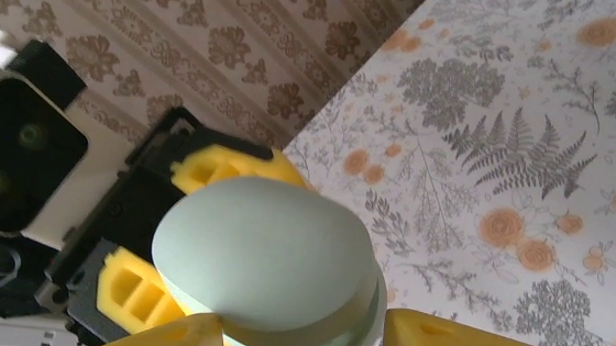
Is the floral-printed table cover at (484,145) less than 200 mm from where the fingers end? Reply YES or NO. NO
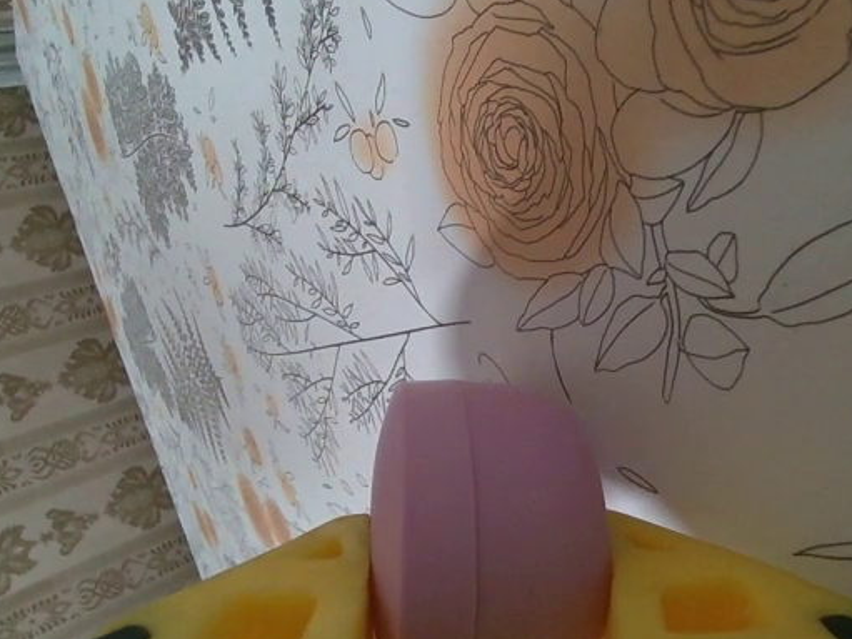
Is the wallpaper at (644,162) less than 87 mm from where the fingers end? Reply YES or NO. YES
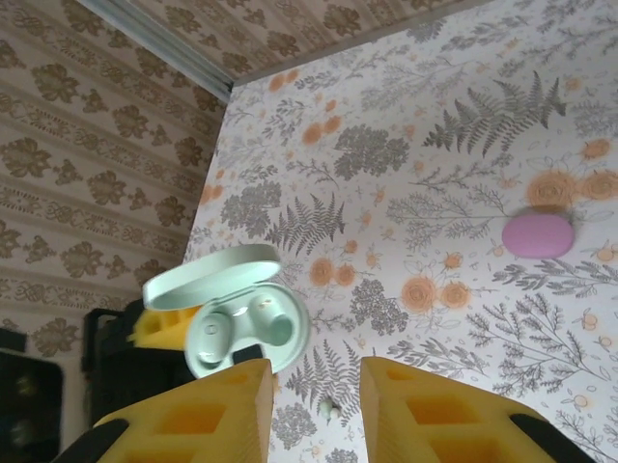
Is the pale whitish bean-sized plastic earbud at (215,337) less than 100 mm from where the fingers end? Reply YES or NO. YES
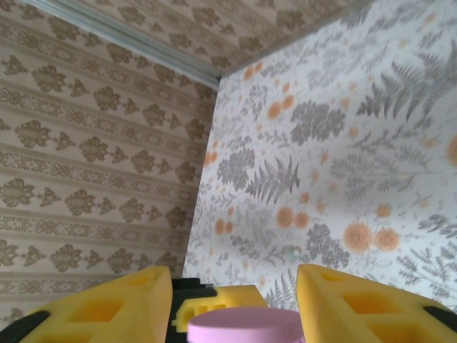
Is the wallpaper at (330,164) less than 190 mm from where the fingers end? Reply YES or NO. NO
